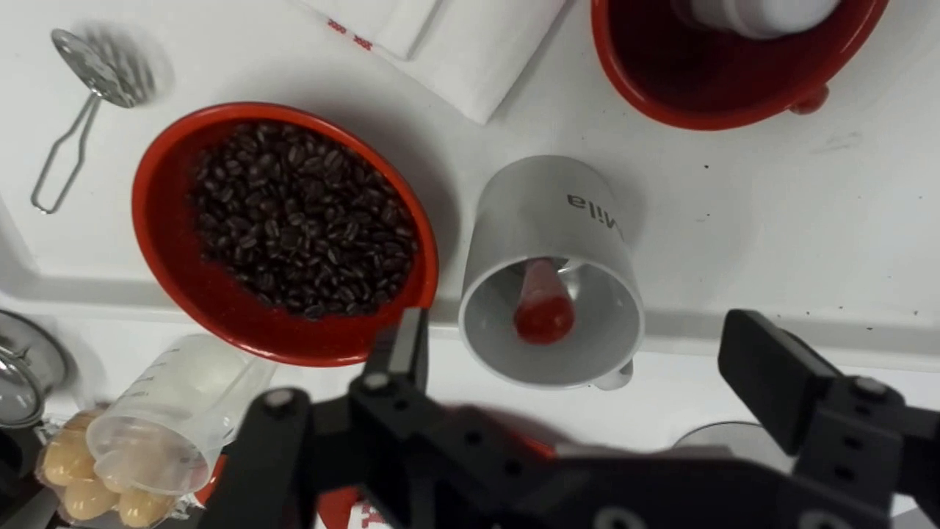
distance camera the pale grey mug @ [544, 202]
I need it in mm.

251 mm.

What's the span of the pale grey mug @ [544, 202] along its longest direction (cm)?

12.0 cm.

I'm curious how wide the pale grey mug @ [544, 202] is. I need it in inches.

2.9 in.

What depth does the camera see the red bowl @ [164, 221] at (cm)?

29.7 cm.

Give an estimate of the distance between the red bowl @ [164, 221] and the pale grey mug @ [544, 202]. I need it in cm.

20.8 cm.

